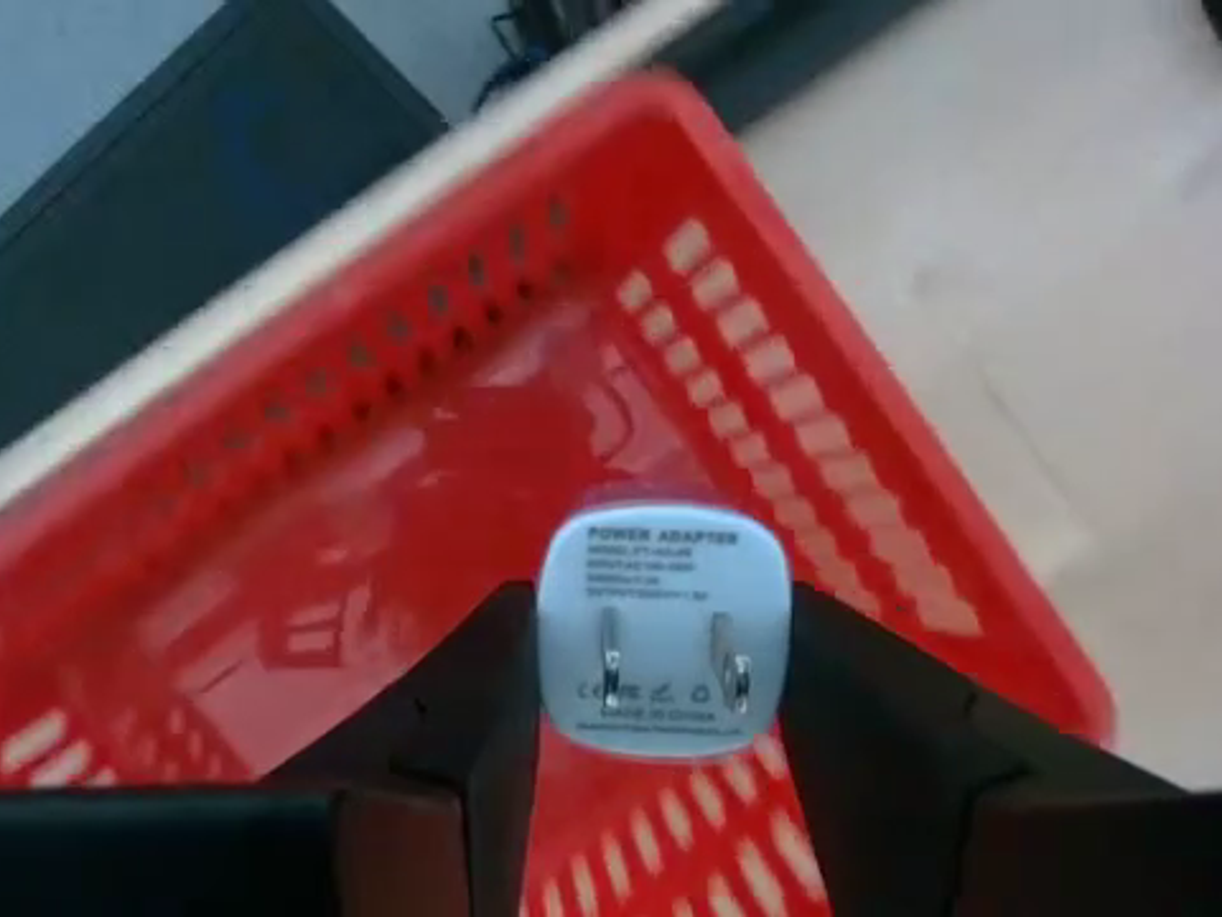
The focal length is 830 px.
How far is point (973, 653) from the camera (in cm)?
12.5
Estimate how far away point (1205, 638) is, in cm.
17.1
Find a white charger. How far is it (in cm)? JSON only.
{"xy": [663, 584], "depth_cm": 9.3}
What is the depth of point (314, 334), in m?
0.097
